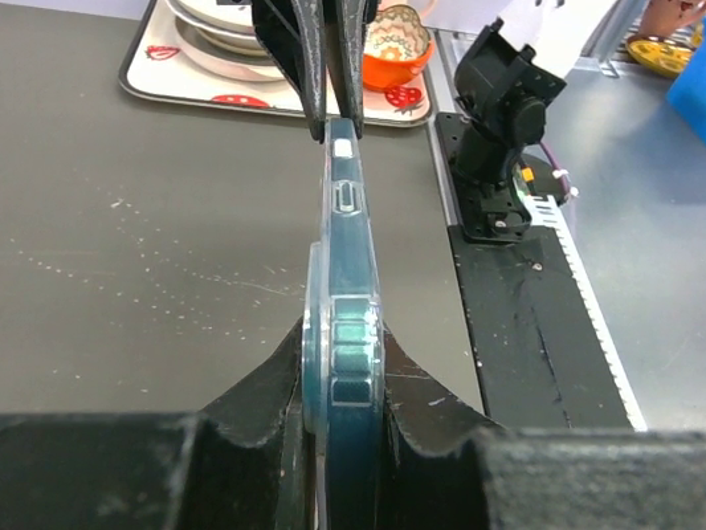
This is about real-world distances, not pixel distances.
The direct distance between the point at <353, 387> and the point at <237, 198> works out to 43.4cm.
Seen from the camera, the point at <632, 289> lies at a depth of 50.2cm.
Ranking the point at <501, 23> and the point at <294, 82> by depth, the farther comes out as the point at <501, 23>.
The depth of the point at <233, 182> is 50.2cm.
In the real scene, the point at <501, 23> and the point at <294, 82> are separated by 29.7cm, point to point.
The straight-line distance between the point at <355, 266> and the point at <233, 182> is 43.2cm.
